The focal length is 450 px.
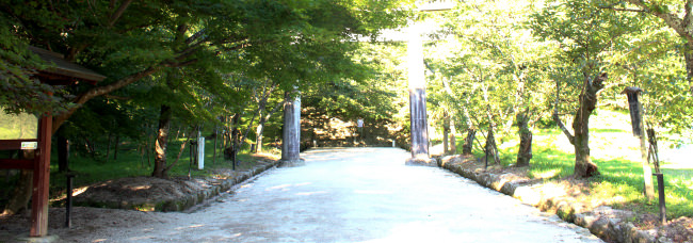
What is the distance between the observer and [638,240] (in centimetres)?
488

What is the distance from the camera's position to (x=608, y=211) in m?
6.08

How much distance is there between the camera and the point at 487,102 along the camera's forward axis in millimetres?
12914

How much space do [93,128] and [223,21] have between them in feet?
14.2

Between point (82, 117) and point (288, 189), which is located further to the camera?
point (288, 189)

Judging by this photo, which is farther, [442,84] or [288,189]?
[442,84]

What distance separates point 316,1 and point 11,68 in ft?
12.0

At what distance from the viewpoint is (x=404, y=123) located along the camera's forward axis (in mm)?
36375

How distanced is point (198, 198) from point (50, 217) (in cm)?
287

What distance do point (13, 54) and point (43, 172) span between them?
195 centimetres

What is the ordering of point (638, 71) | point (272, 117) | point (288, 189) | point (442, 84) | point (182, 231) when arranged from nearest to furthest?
point (182, 231)
point (638, 71)
point (288, 189)
point (442, 84)
point (272, 117)

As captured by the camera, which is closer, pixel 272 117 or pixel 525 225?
pixel 525 225

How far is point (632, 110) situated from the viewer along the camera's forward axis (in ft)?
21.4

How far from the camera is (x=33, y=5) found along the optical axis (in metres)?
5.65

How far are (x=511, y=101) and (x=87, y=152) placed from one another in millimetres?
11546

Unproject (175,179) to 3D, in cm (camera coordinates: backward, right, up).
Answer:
(-974, -367, -125)

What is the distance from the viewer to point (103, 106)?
31.0 ft

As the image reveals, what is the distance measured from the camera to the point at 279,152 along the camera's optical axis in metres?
24.3

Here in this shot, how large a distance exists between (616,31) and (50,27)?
8.28 meters

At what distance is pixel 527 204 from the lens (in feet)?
27.1

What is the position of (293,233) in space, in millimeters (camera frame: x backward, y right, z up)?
(-5809, -675, -1438)

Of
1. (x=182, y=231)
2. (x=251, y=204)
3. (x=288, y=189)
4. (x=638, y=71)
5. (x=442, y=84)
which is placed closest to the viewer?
(x=182, y=231)

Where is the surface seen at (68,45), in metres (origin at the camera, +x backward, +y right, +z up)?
(-6.74, -4.12, 1.13)
